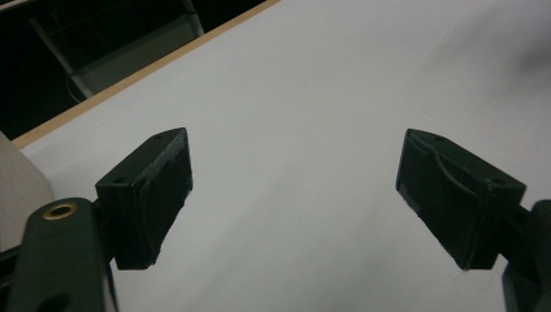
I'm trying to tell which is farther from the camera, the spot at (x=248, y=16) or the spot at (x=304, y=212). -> spot at (x=248, y=16)
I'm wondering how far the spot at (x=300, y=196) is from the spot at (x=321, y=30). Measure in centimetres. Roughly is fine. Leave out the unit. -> 29
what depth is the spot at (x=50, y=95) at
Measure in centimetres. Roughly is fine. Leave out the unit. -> 146
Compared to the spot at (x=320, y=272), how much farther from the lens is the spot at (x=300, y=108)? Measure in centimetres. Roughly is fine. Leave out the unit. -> 11
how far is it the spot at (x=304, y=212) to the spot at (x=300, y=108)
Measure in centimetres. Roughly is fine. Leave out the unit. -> 12
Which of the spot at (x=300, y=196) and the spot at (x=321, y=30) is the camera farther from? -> spot at (x=321, y=30)
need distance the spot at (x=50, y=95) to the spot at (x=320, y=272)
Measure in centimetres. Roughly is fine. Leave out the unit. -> 182
